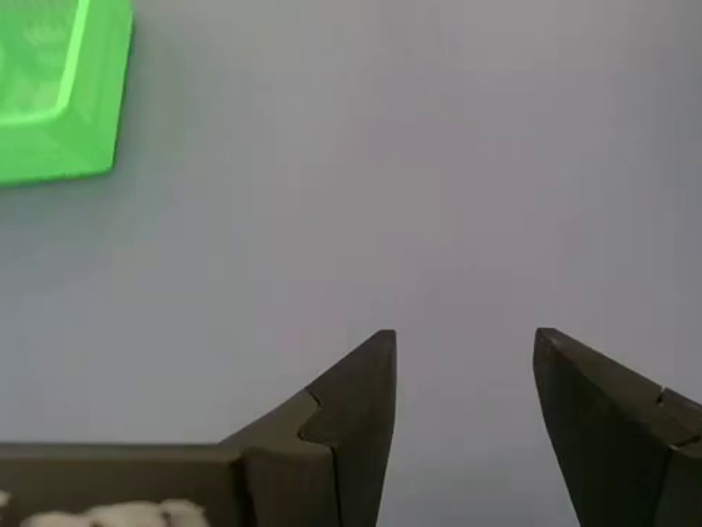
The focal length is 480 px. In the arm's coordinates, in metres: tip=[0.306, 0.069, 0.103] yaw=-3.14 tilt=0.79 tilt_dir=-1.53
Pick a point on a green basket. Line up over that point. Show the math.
Green basket: pixel (38, 50)
Spot straight below the gripper: (452, 409)
Offset right in the image ≈ -0.240 m
Offset up in the image ≈ 0.201 m
Image right, in the arm's axes = (cos(yaw), sin(yaw)) = (cos(-3.14), sin(-3.14)) = (-1.000, -0.002)
Image up, in the arm's axes = (-sin(yaw), cos(yaw)) = (0.002, -1.000)
Move = offset right · image right + offset up · image up = -0.240 · (-1.000, -0.002) + 0.201 · (0.002, -1.000) = (0.240, -0.201) m
Target = tip + move = (0.306, 0.069) + (0.240, -0.201) = (0.546, -0.132) m
Distance to move = √(0.240² + (-0.201)²) = 0.313 m
Lined up before moving (within 0.02 m)? 0.313 ≥ 0.02, so no
